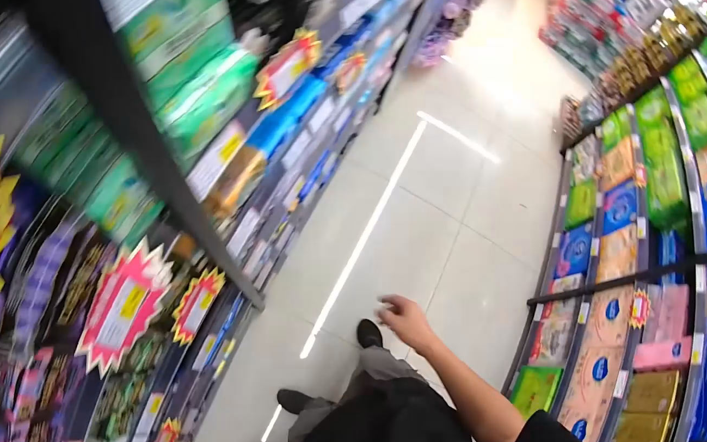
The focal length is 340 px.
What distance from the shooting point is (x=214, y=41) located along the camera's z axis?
268mm

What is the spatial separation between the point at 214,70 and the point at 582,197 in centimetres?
186.9

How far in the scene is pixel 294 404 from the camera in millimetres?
1187

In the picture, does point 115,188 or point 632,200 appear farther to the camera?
point 632,200

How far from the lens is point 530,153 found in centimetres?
185.6

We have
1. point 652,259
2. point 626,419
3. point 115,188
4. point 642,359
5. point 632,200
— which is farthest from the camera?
point 632,200

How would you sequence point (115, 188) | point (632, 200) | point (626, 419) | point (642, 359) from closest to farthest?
point (115, 188) < point (626, 419) < point (642, 359) < point (632, 200)

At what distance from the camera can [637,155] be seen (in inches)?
46.47

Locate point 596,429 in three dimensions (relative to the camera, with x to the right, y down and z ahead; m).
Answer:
(0.840, 0.659, 0.746)

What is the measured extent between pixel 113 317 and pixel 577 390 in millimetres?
1402

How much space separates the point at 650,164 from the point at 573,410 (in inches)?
44.00

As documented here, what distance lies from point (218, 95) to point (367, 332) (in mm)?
1198

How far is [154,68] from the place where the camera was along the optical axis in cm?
21.7

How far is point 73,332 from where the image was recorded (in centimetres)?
21.5

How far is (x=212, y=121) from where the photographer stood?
0.295 meters

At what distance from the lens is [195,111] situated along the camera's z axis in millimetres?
262

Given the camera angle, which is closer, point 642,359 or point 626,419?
point 626,419

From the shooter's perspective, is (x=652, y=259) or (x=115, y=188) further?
(x=652, y=259)

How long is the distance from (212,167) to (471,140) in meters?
1.769

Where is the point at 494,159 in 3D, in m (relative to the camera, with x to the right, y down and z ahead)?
(0.815, -0.380, 1.826)

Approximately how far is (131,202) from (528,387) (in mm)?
1527

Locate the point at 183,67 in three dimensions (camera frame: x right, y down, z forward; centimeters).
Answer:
(-14.6, -14.2, 24.8)

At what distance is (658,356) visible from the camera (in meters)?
0.683
